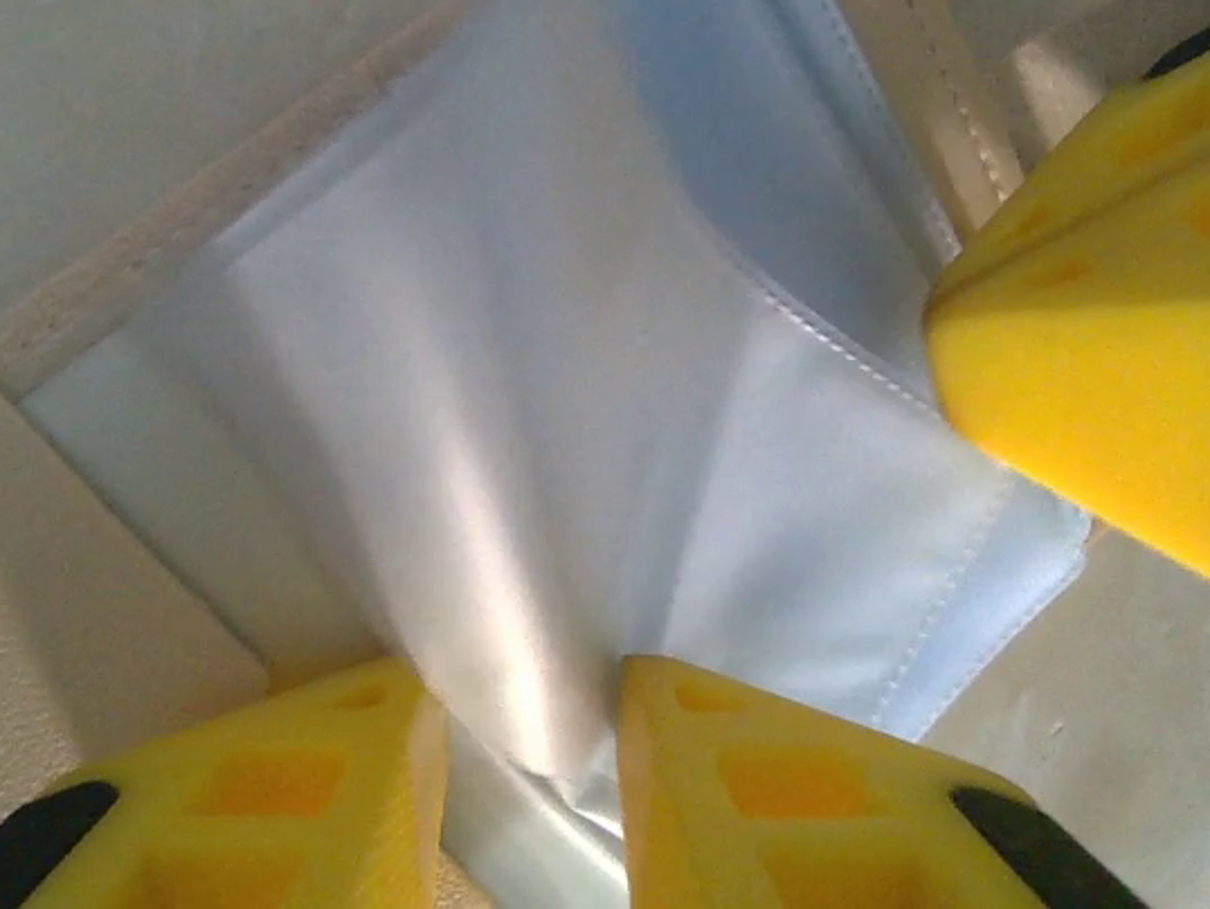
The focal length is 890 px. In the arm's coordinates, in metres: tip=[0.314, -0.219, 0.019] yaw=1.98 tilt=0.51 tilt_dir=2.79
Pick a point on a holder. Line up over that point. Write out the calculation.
Holder: pixel (23, 550)
Spot straight below the gripper: (525, 691)
Error right in the image ≈ -0.047 m
Error up in the image ≈ 0.019 m
Image right, in the arm's axes = (cos(yaw), sin(yaw)) = (cos(1.98), sin(1.98)) = (-0.398, 0.917)
Image up, in the arm's axes = (-sin(yaw), cos(yaw)) = (-0.917, -0.398)
Move = error right × image right + error up × image up = -0.047 × (-0.398, 0.917) + 0.019 × (-0.917, -0.398) = (0.001, -0.051) m
New position = tip + move = (0.314, -0.219) + (0.001, -0.051) = (0.315, -0.270) m
Distance to move = √(0.001² + (-0.051)²) = 0.051 m
Lined up before the move (within 0.02 m)? 0.051 ≥ 0.02, so no
